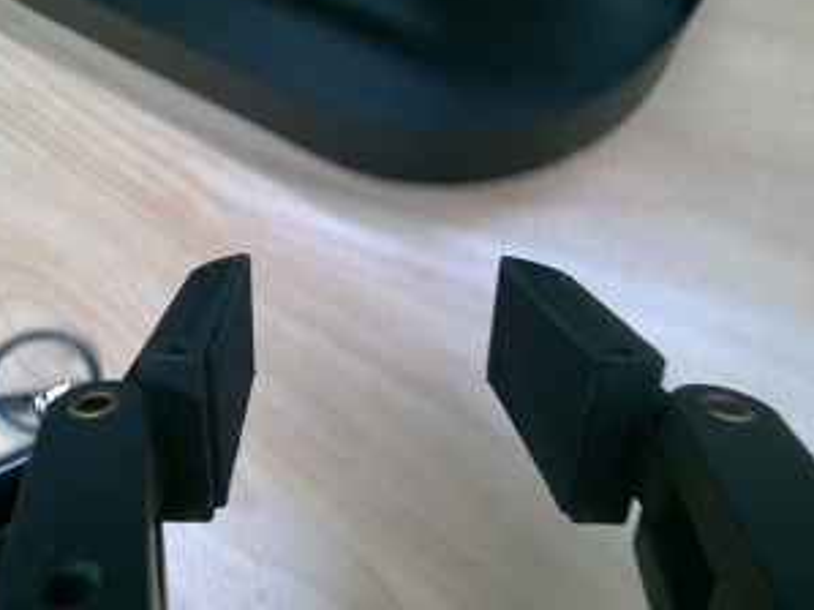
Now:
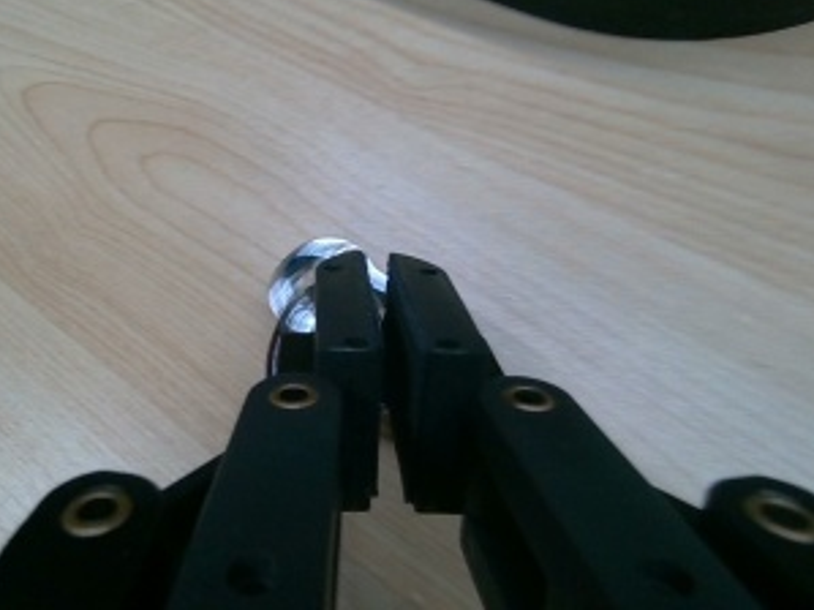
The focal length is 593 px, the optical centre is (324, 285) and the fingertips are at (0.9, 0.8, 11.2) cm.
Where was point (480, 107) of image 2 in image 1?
[269, 252]
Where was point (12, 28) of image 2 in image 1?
out of view
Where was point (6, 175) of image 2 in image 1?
out of view
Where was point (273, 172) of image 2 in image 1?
[102, 315]
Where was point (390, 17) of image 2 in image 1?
[206, 157]
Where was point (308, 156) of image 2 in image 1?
[130, 299]
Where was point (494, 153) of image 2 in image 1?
[275, 298]
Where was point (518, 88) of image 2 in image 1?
[301, 233]
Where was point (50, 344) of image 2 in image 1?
out of view
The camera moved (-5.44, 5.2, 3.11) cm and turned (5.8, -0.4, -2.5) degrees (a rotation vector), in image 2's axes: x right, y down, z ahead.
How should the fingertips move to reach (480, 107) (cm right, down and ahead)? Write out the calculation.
Same point in image 1: (269, 252)
Lens distortion: small
With the camera's turn undone = (269, 252) rotated by (-5.8, 0.4, 2.5) degrees = (273, 310)
Shift in x = 273 - 480 = -207 px
Pixels from centre = 273 - 324 = -51 px
Depth = (focal length × move right - pixels from centre × move ahead) / shift = (593 × (-5.44) - (-51) × 3.11) / (-207) = (-3225.92 - (-158.61)) / (-207) = -3067.31 / (-207) = 14.8 cm
Right of the camera = (x - centre x) × depth / focal length = (480 - 324) × 14.8 / 593 = 3.9 cm
Down from the camera = (y - centre y) × depth / focal length = (107 - 285) × 14.8 / 593 = -4.4 cm
Offset = (right, down, depth) - fingertips = (3.9, -4.4, 14.8) - (0.9, 0.8, 11.2) = (3.0, -5.2, 3.6) cm
Between the fingers? no
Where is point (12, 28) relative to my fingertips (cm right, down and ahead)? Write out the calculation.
Same point in image 1: out of view, so can't triangulate
Estimated depth ≈ 18.8 cm
Right of the camera = (x - centre x) × depth / focal length = (12 - 324) × 18.8 / 593 = -9.9 cm
Down from the camera = (y - centre y) × depth / focal length = (28 - 285) × 18.8 / 593 = -8.1 cm
Offset = (right, down, depth) - fingertips = (-9.9, -8.1, 18.8) - (0.9, 0.8, 11.2) = (-10.8, -8.9, 7.6) cm
Between the fingers? no
